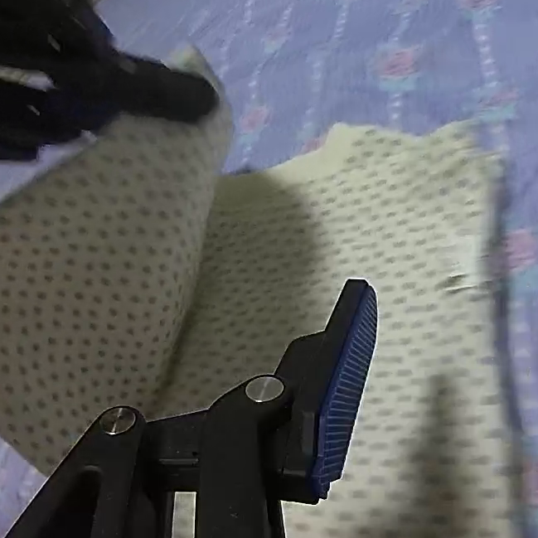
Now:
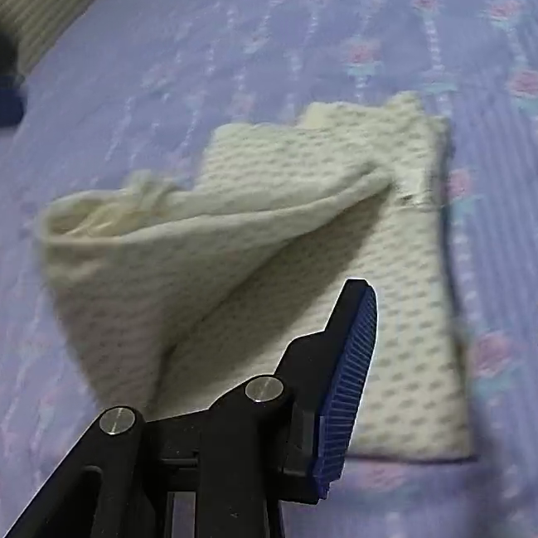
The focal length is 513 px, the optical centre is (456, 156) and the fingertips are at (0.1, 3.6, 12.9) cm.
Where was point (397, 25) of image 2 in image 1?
[442, 28]
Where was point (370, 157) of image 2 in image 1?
[405, 203]
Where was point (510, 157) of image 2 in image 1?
out of view
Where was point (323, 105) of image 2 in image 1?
[349, 128]
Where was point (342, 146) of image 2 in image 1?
[371, 184]
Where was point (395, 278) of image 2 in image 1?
[440, 360]
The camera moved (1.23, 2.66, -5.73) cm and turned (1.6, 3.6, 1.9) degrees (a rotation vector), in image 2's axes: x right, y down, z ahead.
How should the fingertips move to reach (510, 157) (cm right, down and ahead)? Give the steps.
Same point in image 1: out of view, so can't triangulate
Estimated depth ≈ 24.8 cm
Right of the camera = (x - centre x) · depth / focal length = (510 - 456) · 24.8 / 513 = 2.6 cm
Down from the camera = (y - centre y) · depth / focal length = (157 - 156) · 24.8 / 513 = 0.0 cm
From the fingertips = (right, down, depth) - fingertips = (2.6, 0.0, 24.8) - (0.1, 3.6, 12.9) = (2.5, -3.6, 11.9) cm
Between the fingers? no
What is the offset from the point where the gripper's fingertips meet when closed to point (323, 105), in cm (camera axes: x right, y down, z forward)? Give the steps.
Same point in image 1: (349, 128)
Lens distortion: small
Without the rotation = (349, 128) rotated by (-1.6, -3.6, -1.9) degrees = (314, 146)
Parallax in y = 146 - 105 = 41 px
Pixels from centre = 146 - 156 = -10 px
Depth = (focal length · move down - pixels from centre · move ahead) / parallax = (513 · 2.66 - (-10) · (-5.73)) / 41 = (1364.58 - 57.3) / 41 = 1307.28 / 41 = 31.9 cm
Right of the camera ≈ -8.5 cm
Down from the camera ≈ -3.2 cm
From the fingertips = (right, down, depth) - fingertips = (-8.5, -3.2, 31.9) - (0.1, 3.6, 12.9) = (-8.6, -6.8, 19.0) cm
Between the fingers? no
